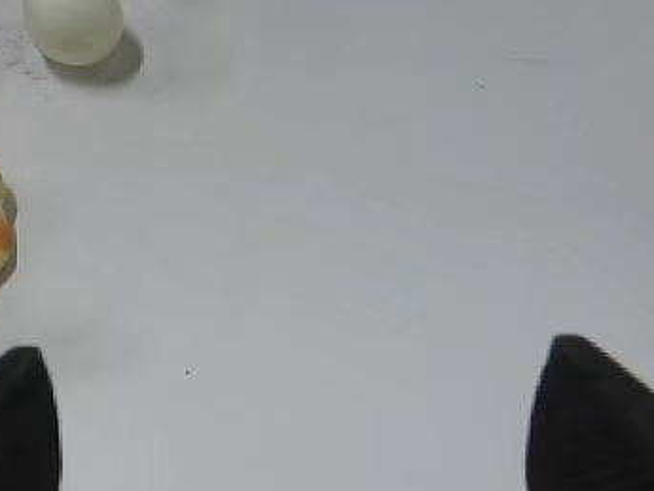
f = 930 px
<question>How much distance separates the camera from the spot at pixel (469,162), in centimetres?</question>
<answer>Roughly 45.4 cm</answer>
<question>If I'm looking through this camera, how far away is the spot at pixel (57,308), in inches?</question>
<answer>Roughly 15.7 in</answer>
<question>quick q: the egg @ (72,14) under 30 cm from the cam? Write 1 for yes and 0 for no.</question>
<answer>0</answer>
